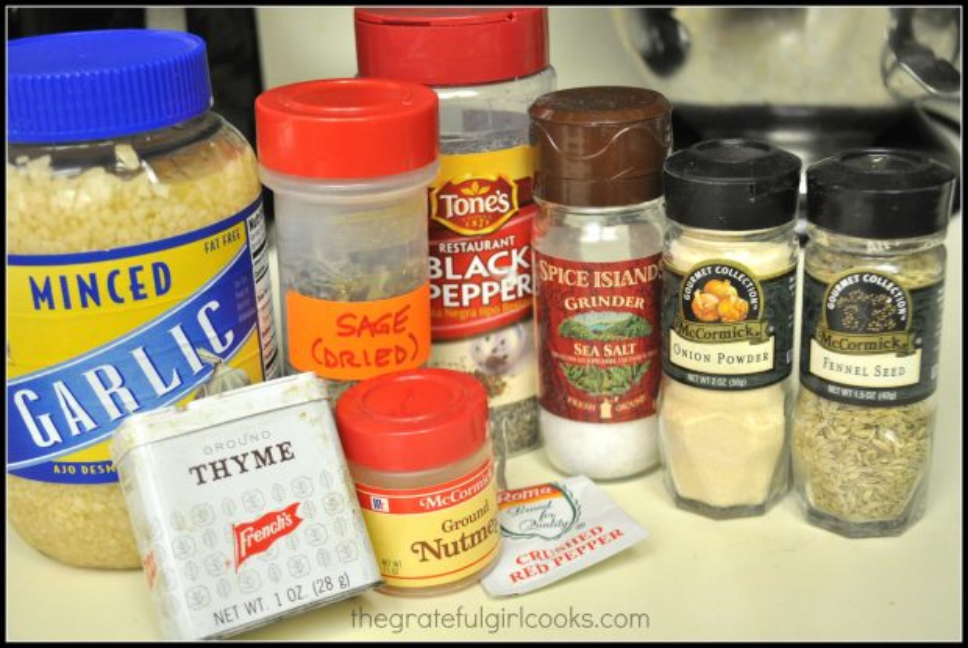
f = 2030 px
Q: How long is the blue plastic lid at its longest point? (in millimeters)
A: 58 millimetres
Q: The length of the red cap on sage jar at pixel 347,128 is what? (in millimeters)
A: 54 millimetres
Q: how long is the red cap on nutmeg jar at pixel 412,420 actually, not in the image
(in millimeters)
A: 44 millimetres
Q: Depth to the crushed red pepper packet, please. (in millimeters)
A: 639 millimetres
